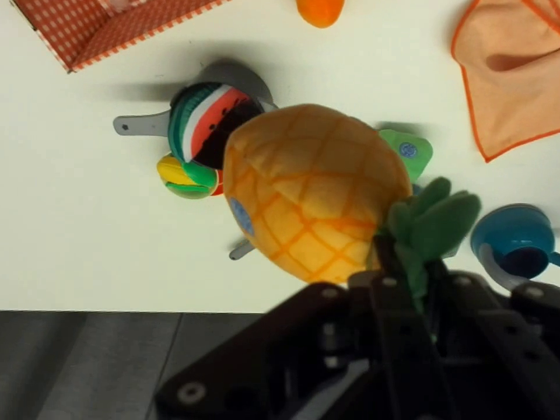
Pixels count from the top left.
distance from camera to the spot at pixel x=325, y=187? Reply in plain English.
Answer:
Measured from the camera, the spot at pixel x=325, y=187 is 16.8cm away.
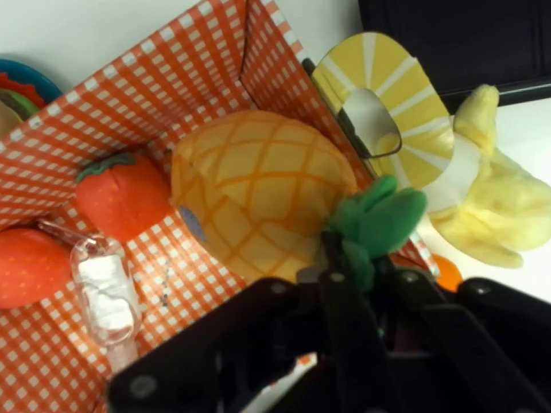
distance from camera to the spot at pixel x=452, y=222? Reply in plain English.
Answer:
Measured from the camera, the spot at pixel x=452, y=222 is 27.6cm away.
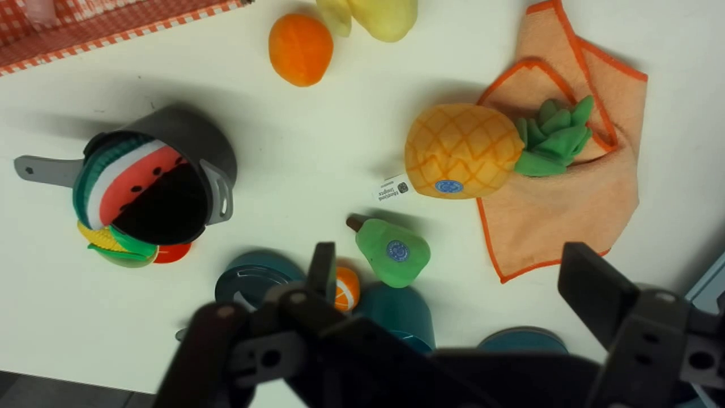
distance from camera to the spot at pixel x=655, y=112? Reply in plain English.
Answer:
Measured from the camera, the spot at pixel x=655, y=112 is 38.2cm away.
